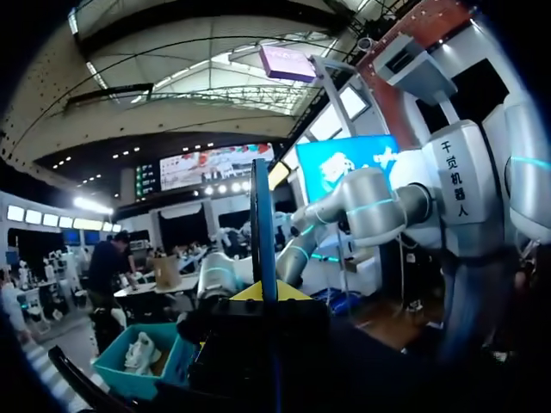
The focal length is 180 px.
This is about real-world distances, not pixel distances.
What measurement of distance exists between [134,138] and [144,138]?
0.372 m

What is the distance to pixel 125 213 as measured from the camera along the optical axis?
507.9cm

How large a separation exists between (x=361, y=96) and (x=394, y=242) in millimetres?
2290

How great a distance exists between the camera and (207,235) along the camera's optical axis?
18.235 feet

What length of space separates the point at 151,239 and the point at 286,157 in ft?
17.649

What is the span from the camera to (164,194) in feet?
18.304

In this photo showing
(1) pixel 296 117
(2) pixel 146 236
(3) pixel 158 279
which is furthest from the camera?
(1) pixel 296 117

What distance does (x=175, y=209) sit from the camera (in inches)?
219.51

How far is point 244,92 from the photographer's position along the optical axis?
193.71 inches

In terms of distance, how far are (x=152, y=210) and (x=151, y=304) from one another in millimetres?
5031

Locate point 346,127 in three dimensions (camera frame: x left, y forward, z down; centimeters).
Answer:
(-84.5, 183.6, -96.5)

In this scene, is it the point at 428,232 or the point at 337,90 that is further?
the point at 337,90

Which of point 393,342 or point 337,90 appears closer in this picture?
point 393,342

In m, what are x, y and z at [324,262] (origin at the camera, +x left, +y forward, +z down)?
(-1.186, 4.051, 1.220)

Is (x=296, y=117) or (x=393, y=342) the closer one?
(x=393, y=342)

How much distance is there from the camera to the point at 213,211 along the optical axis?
5.785m

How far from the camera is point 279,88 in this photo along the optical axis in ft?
15.917

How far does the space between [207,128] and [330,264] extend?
547.6 centimetres

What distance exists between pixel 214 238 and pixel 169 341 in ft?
15.363

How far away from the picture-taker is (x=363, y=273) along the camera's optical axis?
178.6 cm

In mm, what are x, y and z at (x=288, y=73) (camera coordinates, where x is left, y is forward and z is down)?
(-173, 1640, -1567)

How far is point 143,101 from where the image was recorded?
4096 mm

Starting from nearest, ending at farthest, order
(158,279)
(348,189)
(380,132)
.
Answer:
(348,189) → (158,279) → (380,132)
